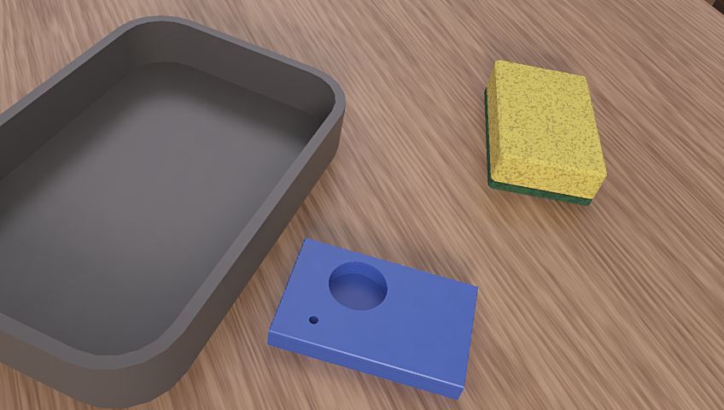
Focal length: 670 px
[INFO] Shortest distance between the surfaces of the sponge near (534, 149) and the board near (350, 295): 9.4 centimeters
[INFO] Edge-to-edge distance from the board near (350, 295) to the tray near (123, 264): 1.7 centimeters
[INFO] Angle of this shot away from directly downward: 44°
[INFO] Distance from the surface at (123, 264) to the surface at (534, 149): 25.8 centimeters
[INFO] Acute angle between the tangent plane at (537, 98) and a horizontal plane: 0°
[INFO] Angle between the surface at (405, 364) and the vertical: 89°
